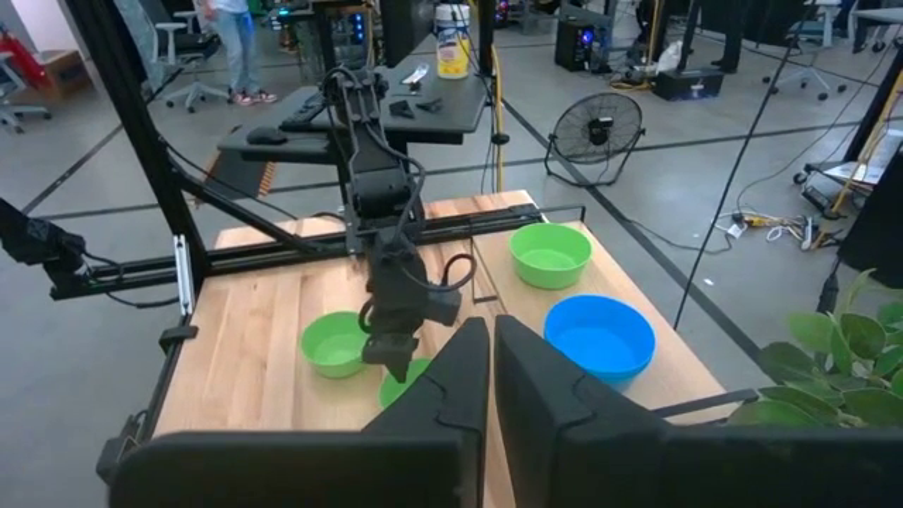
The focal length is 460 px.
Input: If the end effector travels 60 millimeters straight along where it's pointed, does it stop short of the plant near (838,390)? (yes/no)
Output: Yes
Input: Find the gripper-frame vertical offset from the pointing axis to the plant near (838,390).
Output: 107 millimeters down
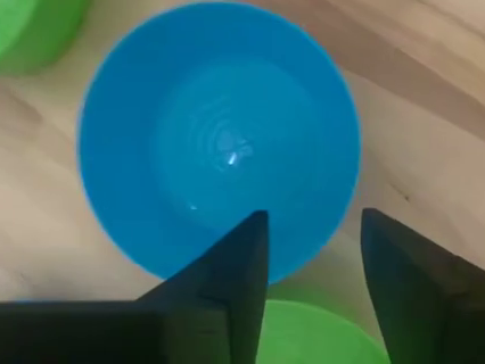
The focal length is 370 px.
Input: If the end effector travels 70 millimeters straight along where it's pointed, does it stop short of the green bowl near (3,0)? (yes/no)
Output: Yes
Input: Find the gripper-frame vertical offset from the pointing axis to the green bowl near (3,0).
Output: 68 millimeters up
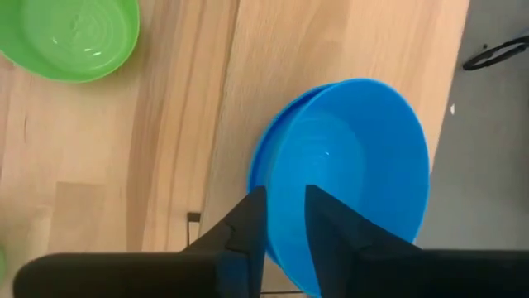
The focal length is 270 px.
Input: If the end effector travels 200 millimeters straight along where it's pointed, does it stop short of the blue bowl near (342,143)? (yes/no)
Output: No
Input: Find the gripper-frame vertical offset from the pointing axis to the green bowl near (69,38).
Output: 67 millimeters up
